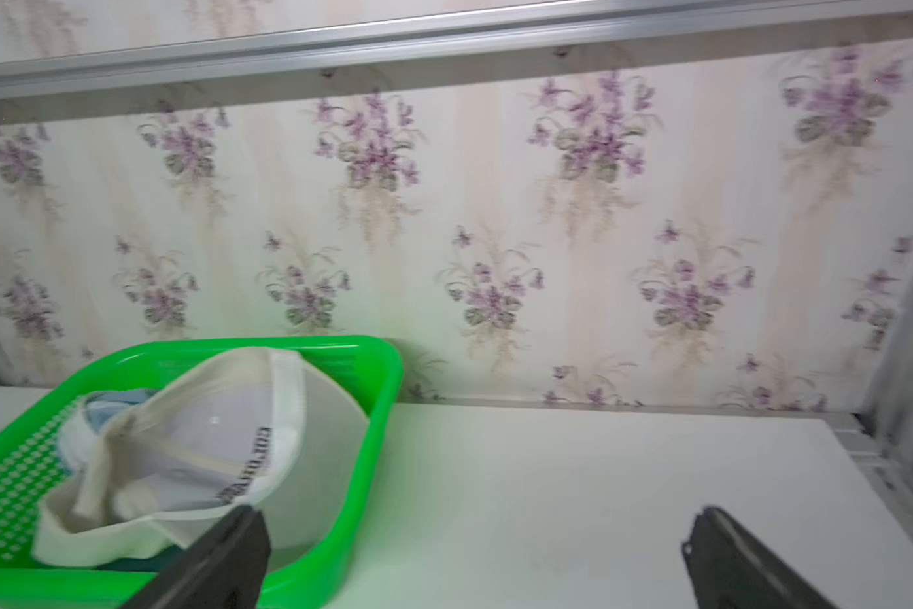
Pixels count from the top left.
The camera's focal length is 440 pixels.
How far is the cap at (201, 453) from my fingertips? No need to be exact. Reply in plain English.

Straight-line range from the fingertips to the cap at (201, 453): 45 cm.

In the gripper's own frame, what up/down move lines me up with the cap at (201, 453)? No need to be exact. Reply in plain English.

In the tool frame, the vertical correction needed to align with the cap at (201, 453) is 25 cm down.

